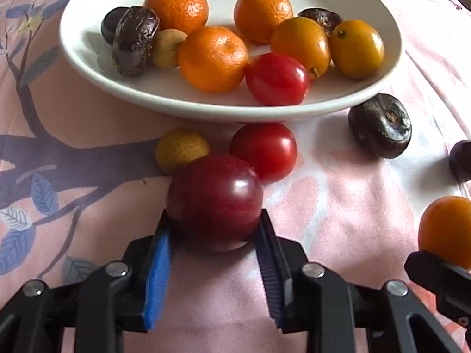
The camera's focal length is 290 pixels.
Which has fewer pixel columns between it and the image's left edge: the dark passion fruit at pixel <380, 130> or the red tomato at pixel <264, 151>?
The red tomato.
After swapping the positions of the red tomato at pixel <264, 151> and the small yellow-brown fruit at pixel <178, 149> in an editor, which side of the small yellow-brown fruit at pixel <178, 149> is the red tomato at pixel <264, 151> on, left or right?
Left.
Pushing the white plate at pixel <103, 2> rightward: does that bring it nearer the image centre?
Yes.
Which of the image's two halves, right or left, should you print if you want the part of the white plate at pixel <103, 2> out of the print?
Right.
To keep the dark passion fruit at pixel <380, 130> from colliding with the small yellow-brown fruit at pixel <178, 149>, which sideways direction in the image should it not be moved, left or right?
Left.
